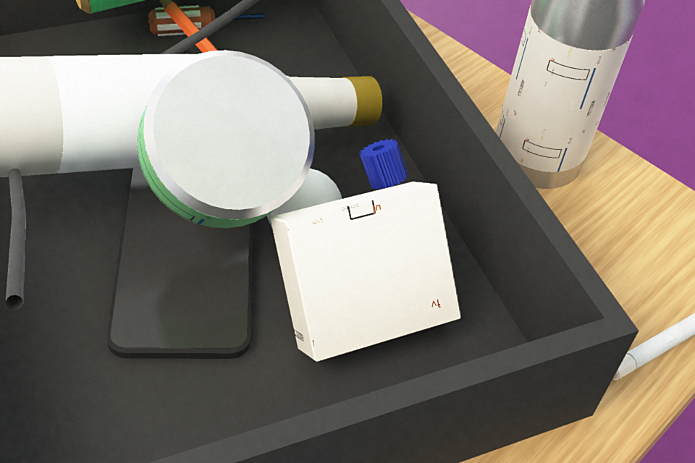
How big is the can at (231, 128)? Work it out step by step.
Actual size ≈ 8.8 cm
Endpoints: (191, 220), (262, 59)
Size in pixels = √((262 − 191)² + (220 − 59)²) = 176 px
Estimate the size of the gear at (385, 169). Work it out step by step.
Actual size ≈ 2.6 cm
Endpoints: (376, 141), (391, 186)
Size in pixels = √((391 − 376)² + (186 − 141)²) = 47 px
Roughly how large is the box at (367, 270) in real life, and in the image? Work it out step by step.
Actual size ≈ 8.5 cm
Endpoints: (286, 290), (448, 251)
Size in pixels = √((448 − 286)² + (290 − 251)²) = 167 px
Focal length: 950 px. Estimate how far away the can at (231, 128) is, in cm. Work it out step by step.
Distance = focal length × actual size ÷ size in pixels = 950 × 8.8 ÷ 176 = 47.5 cm
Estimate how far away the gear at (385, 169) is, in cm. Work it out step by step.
Distance = focal length × actual size ÷ size in pixels = 950 × 2.6 ÷ 47 = 52.6 cm
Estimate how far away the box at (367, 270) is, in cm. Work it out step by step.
Distance = focal length × actual size ÷ size in pixels = 950 × 8.5 ÷ 167 = 48.4 cm
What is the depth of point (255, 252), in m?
0.532
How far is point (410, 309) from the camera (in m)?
0.479
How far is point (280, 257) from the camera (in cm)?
47.9
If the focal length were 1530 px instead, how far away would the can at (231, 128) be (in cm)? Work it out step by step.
Distance = focal length × actual size ÷ size in pixels = 1530 × 8.8 ÷ 176 = 76.5 cm
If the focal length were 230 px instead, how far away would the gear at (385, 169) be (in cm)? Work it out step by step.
Distance = focal length × actual size ÷ size in pixels = 230 × 2.6 ÷ 47 = 12.7 cm
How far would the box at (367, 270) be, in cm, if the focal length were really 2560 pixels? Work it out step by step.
Distance = focal length × actual size ÷ size in pixels = 2560 × 8.5 ÷ 167 = 130.3 cm
